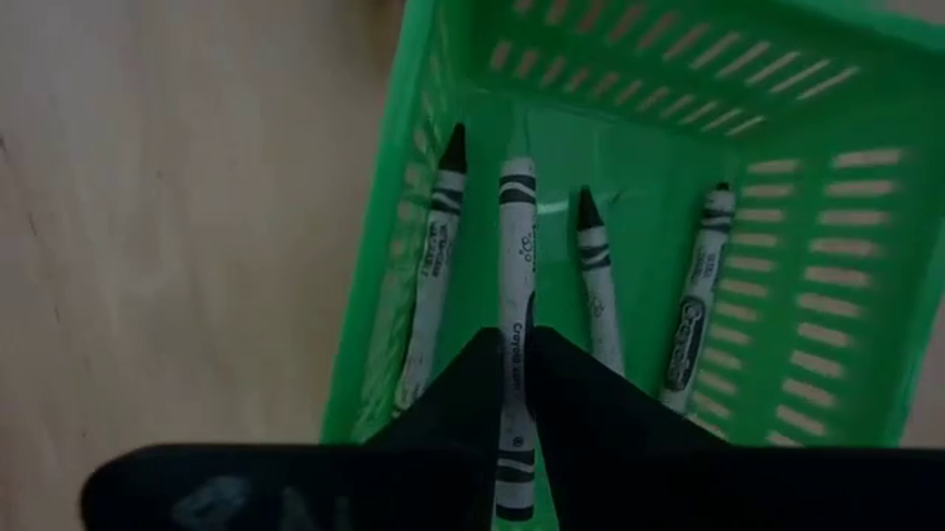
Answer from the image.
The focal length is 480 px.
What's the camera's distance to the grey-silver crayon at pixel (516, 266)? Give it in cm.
10.5 centimeters
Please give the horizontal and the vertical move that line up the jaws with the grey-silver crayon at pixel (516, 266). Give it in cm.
left: 0.1 centimeters / up: 2.0 centimeters
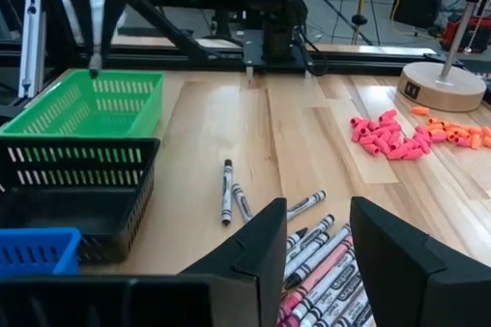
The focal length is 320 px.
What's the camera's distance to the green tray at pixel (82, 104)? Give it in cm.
39.2 centimeters
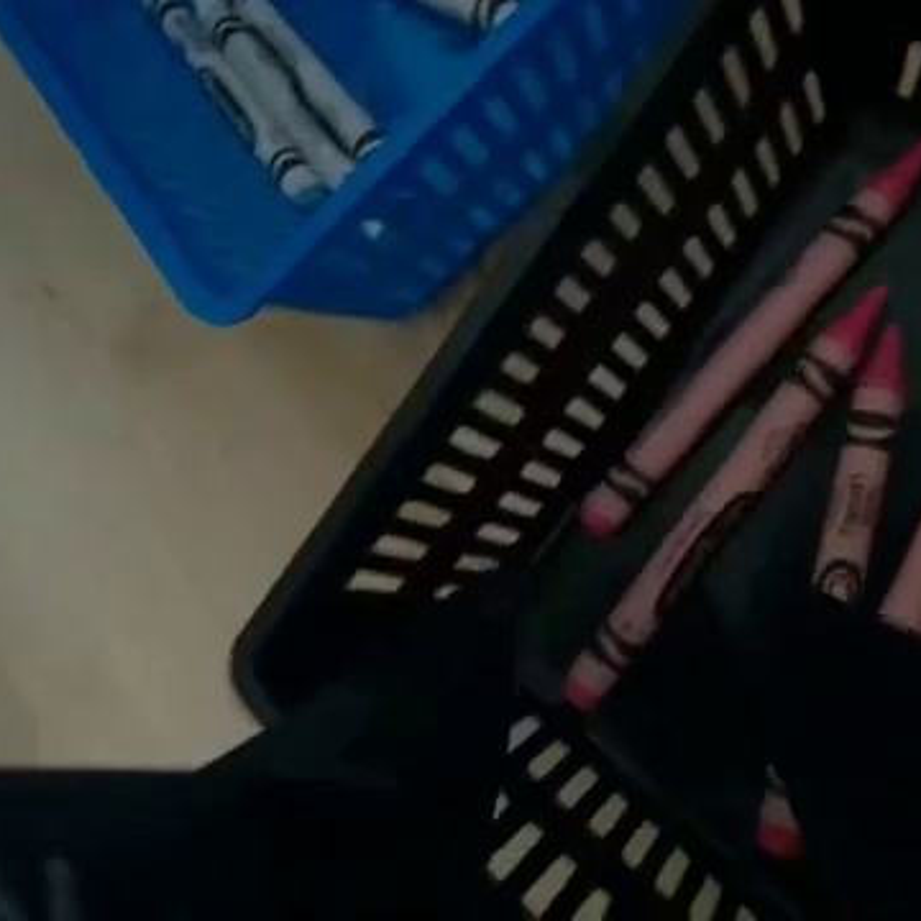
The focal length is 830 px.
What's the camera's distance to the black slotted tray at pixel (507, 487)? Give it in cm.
14.2 centimeters
